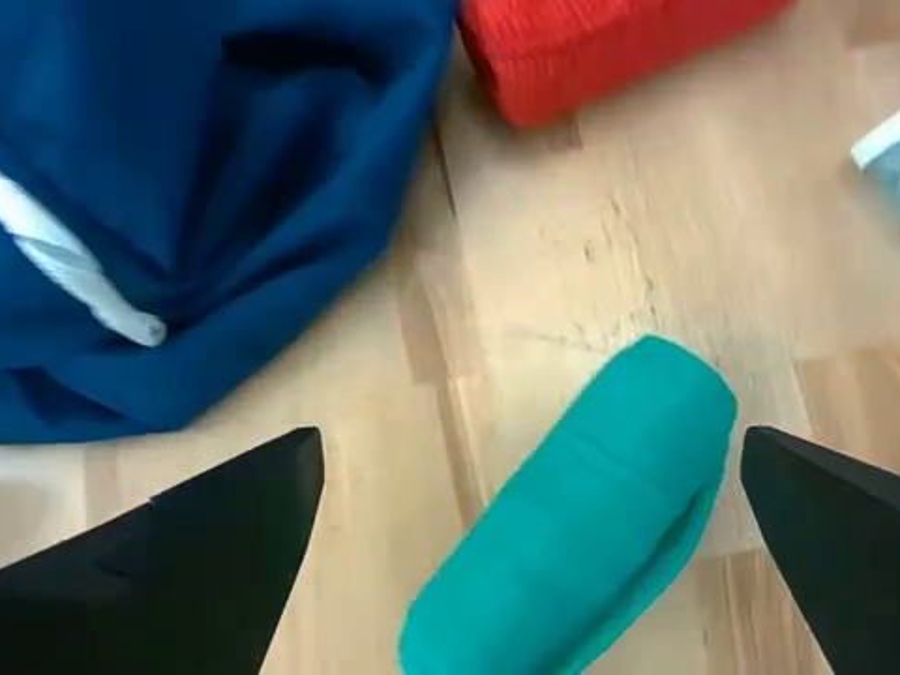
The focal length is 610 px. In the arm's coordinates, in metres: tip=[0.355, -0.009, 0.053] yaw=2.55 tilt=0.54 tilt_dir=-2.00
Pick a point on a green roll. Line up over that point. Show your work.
Green roll: at (578, 546)
Going straight down, the gripper lands at: (540, 452)
Offset right in the image ≈ 0.009 m
Offset up in the image ≈ -0.022 m
Image right, in the arm's axes = (cos(yaw), sin(yaw)) = (cos(2.55), sin(2.55)) = (-0.830, 0.558)
Image up, in the arm's axes = (-sin(yaw), cos(yaw)) = (-0.558, -0.830)
Move = offset right × image right + offset up × image up = 0.009 × (-0.830, 0.558) + (-0.022) × (-0.558, -0.830) = (0.005, 0.023) m
Goal = tip + move = (0.355, -0.009) + (0.005, 0.023) = (0.360, 0.014) m
Distance to move = √(0.005² + 0.023²) = 0.024 m
Lined up to begin with (within 0.02 m)? 0.024 ≥ 0.02, so no
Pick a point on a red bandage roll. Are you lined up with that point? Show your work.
Red bandage roll: at (557, 49)
Going straight down, the gripper lands at: (540, 452)
Offset right in the image ≈ 0.007 m
Offset up in the image ≈ 0.108 m
Image right, in the arm's axes = (cos(yaw), sin(yaw)) = (cos(2.55), sin(2.55)) = (-0.830, 0.558)
Image up, in the arm's axes = (-sin(yaw), cos(yaw)) = (-0.558, -0.830)
Move = offset right × image right + offset up × image up = 0.007 × (-0.830, 0.558) + 0.108 × (-0.558, -0.830) = (-0.066, -0.086) m
Goal = tip + move = (0.355, -0.009) + (-0.066, -0.086) = (0.289, -0.095) m
Distance to move = √((-0.066)² + (-0.086)²) = 0.108 m
Lined up (within 0.02 m)? 0.108 ≥ 0.02, so no
